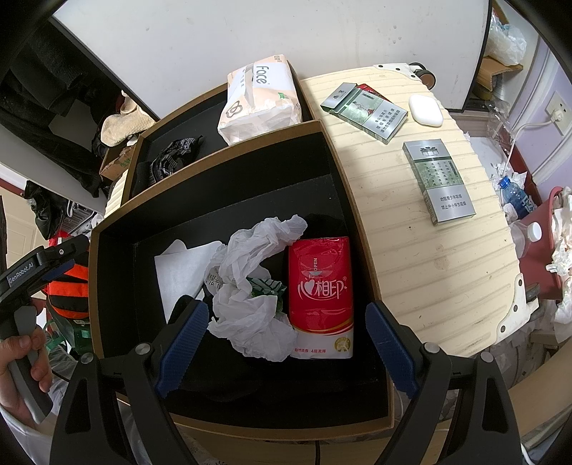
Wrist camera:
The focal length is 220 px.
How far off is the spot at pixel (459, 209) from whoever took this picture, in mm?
160 millimeters.
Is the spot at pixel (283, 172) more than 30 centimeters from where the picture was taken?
No.
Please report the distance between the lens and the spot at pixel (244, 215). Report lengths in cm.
22.6 centimeters.
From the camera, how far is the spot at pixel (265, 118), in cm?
19.3 centimeters.
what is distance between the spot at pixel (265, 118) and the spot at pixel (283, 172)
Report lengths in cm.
6.2 centimeters.
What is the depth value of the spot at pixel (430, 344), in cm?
6.7 centimeters.
